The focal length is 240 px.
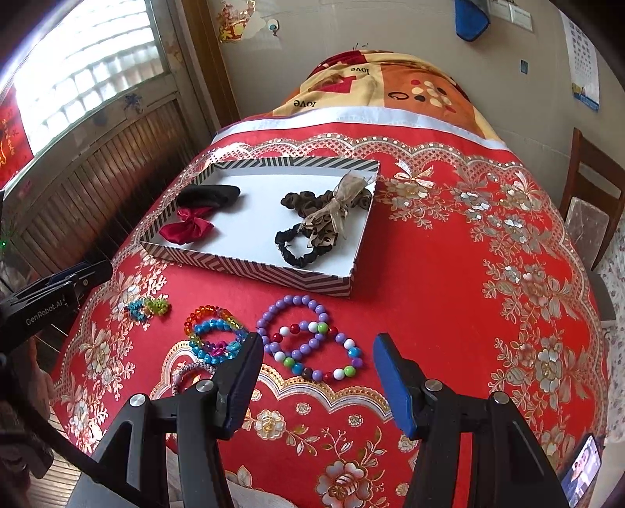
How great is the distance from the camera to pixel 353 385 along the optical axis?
18.6 cm

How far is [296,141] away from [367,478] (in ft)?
1.704

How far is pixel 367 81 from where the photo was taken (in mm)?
440

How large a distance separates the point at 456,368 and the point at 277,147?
47.1 centimetres

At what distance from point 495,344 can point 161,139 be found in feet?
2.806

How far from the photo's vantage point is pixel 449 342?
0.193 metres

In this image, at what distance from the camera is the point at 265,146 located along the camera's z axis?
17.40 inches

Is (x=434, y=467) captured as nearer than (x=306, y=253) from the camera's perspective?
Yes

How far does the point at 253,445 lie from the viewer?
163mm

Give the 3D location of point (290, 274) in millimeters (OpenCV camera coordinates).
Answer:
(-23, -3, 229)

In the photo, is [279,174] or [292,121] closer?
[279,174]

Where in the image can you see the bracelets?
(311, 340)

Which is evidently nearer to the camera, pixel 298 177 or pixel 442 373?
pixel 442 373

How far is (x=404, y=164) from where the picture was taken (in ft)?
1.202

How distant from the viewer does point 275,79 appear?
611mm

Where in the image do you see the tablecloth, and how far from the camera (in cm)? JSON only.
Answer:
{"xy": [469, 274], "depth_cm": 23.1}

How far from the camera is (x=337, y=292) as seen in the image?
0.755 feet

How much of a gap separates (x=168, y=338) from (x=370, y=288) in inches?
9.18

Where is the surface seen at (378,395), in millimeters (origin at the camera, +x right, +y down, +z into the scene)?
(53, 97, 178)
